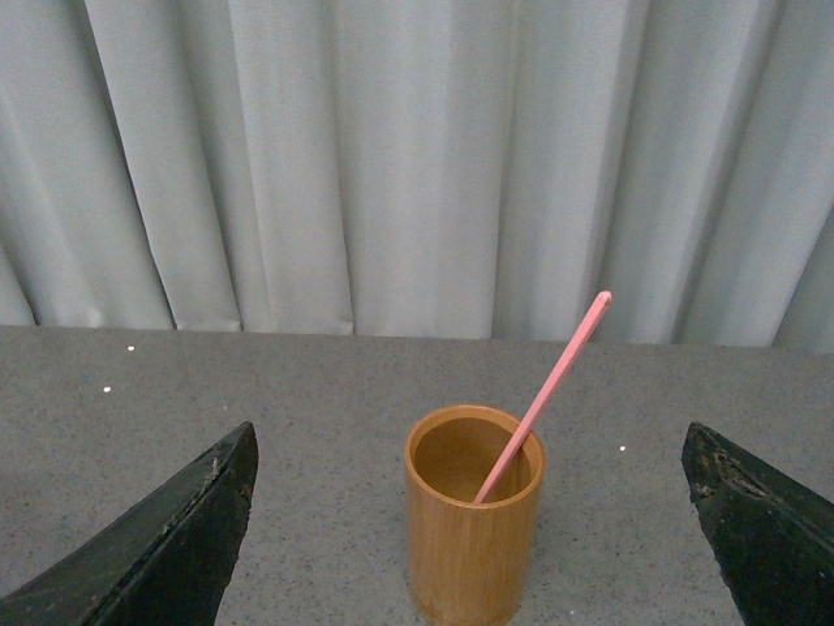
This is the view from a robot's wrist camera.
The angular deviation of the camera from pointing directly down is 59°.
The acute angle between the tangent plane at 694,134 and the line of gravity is 0°.
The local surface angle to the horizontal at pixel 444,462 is 85°.
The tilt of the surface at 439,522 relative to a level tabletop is 88°.
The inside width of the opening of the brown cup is 2.8 in.
